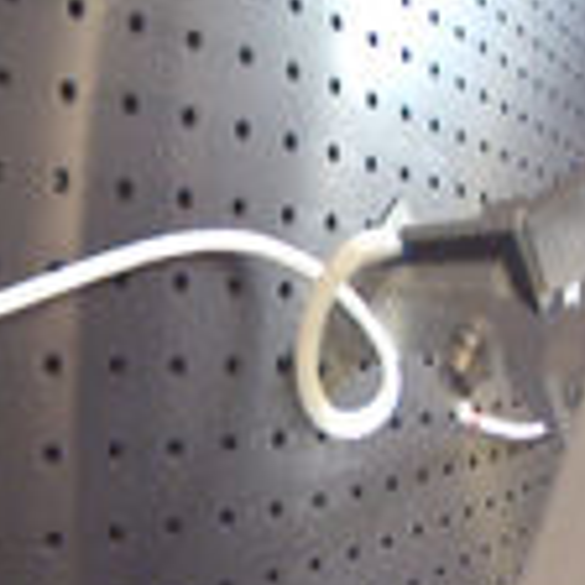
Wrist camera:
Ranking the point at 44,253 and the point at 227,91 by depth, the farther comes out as the point at 227,91.
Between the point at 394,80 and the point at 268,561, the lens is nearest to the point at 268,561.
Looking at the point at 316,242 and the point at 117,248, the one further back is the point at 316,242.
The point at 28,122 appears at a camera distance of 17.1 centimetres.
